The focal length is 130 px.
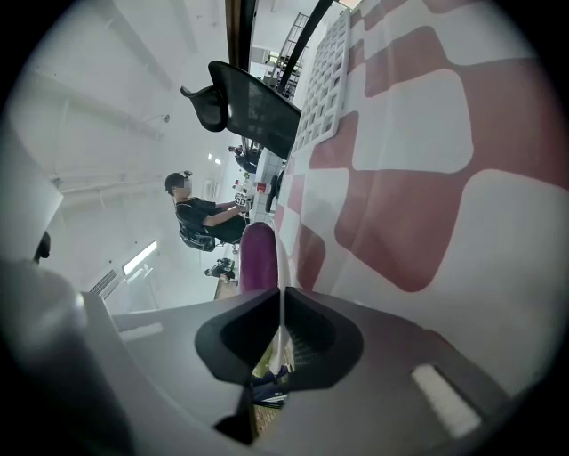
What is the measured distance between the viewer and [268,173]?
0.947 meters

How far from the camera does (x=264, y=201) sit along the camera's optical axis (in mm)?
1008

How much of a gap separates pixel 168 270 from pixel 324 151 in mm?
5042

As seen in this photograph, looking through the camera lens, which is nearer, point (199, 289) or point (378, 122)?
point (378, 122)

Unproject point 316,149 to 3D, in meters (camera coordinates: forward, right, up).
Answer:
(0.192, 0.049, 0.118)

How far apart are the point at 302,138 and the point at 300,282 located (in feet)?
0.921

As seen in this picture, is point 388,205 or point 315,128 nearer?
point 388,205

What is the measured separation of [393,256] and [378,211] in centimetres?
3.3

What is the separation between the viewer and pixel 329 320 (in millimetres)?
61

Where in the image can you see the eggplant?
(259,257)

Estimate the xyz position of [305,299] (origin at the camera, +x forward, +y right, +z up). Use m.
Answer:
(0.085, 0.014, -0.051)

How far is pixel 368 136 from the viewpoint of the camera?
0.097 meters

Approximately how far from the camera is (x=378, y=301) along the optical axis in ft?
0.239

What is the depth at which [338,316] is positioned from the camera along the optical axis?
0.208 feet

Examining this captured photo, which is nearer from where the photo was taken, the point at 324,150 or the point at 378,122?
the point at 378,122

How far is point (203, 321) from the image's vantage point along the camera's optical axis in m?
0.052

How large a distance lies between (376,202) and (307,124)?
25.5cm

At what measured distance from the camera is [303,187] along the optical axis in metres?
0.225
